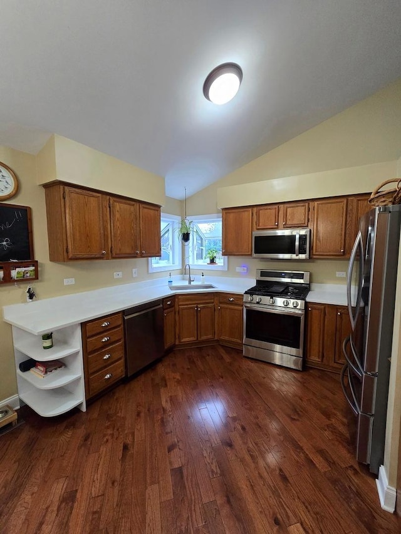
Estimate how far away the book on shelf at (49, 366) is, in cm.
208.8
